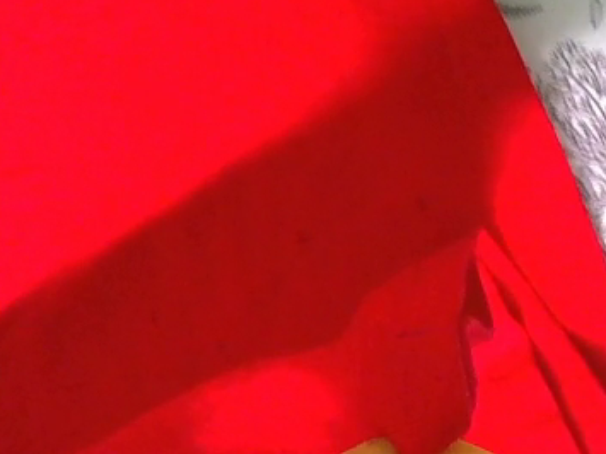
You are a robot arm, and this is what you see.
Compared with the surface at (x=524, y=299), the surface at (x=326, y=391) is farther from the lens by 34 millimetres.
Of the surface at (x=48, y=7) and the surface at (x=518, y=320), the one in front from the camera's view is the surface at (x=518, y=320).
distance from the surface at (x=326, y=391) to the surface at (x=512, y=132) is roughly 96 millimetres
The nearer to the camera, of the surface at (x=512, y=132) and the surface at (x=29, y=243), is the surface at (x=512, y=132).
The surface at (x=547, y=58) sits 164 millimetres from the camera.
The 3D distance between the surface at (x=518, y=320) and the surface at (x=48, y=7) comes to 188 millimetres.
